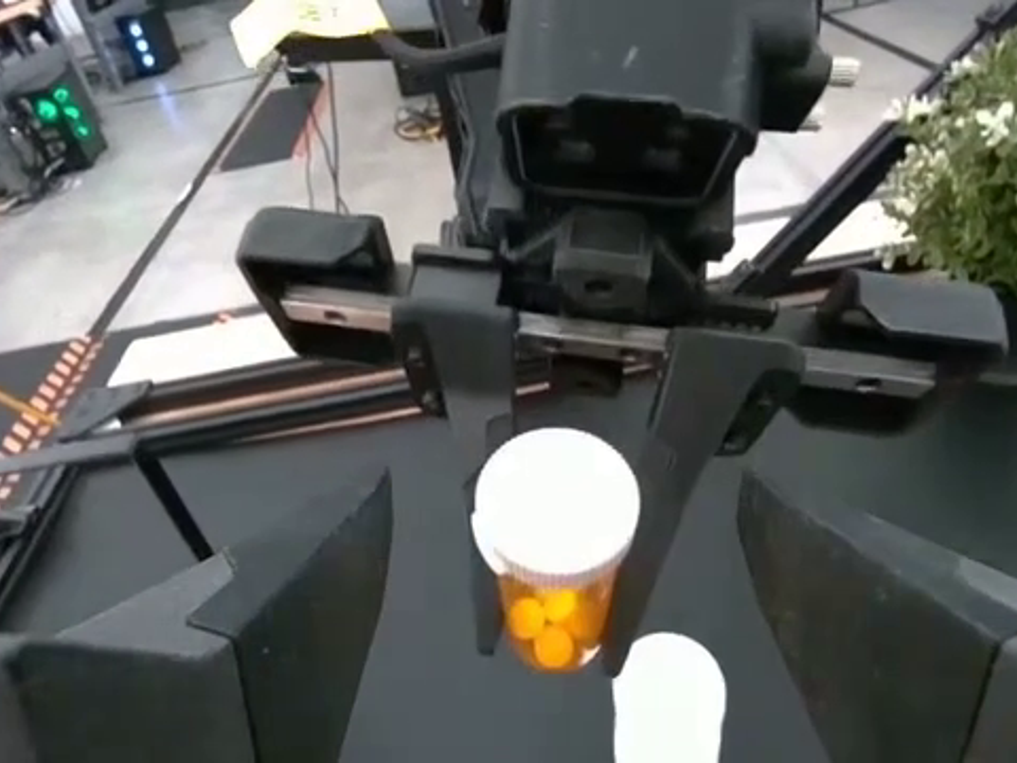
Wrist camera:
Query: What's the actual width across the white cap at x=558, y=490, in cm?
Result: 2.6 centimeters
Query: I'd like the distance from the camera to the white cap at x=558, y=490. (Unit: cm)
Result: 11.0 centimeters
